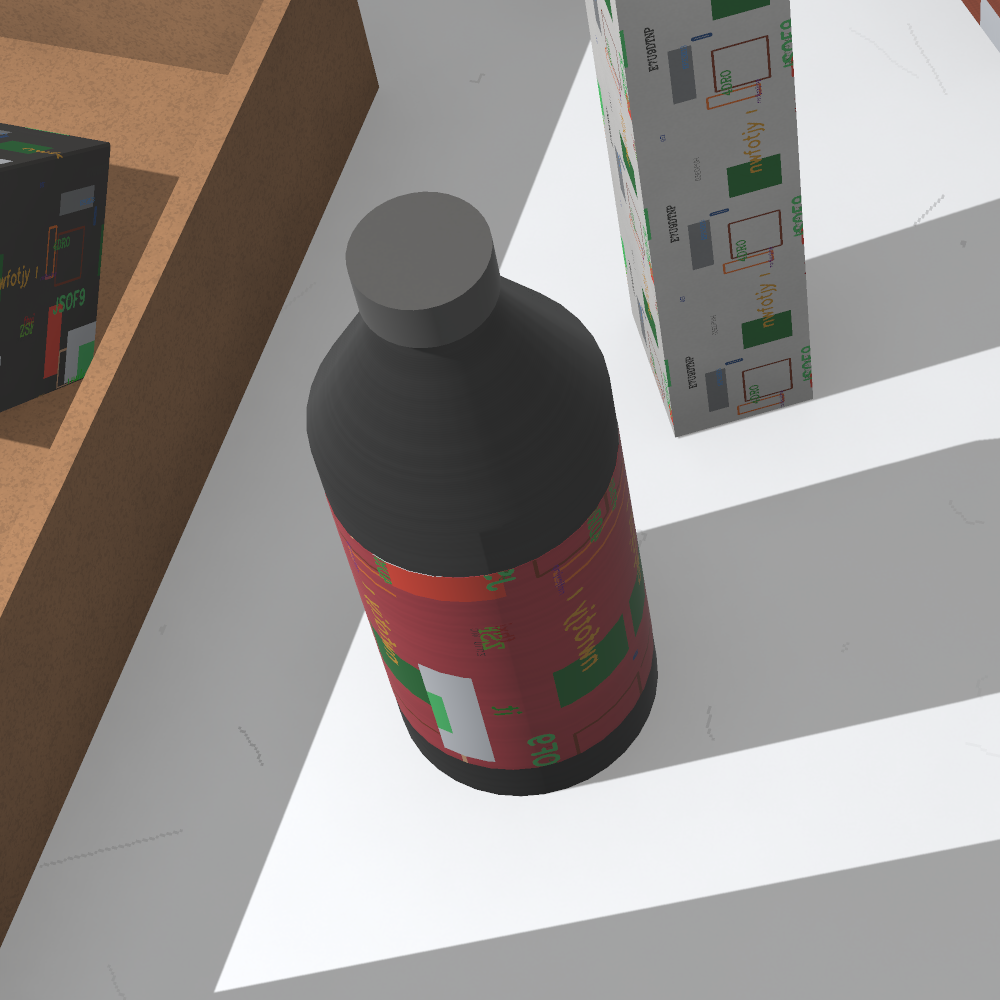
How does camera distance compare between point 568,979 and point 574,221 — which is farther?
point 574,221

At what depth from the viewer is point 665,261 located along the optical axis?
66.8cm

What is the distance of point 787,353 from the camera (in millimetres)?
712

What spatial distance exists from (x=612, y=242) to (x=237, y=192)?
112mm

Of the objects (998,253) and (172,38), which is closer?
(998,253)

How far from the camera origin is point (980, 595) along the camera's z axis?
0.695 metres

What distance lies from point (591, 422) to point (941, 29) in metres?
0.270

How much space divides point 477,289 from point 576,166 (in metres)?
0.251

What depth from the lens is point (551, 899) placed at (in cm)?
66.5

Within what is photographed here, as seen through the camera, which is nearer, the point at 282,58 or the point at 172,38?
the point at 282,58

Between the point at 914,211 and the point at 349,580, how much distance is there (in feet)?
0.628

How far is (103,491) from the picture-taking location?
0.682 m

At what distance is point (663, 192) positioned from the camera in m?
0.646

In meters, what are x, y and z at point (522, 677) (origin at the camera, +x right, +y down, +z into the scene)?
(0.005, 0.041, 0.630)

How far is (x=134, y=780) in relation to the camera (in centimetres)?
69.8

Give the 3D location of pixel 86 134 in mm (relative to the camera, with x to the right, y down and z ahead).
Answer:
(-124, -110, 815)

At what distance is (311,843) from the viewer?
2.237 ft
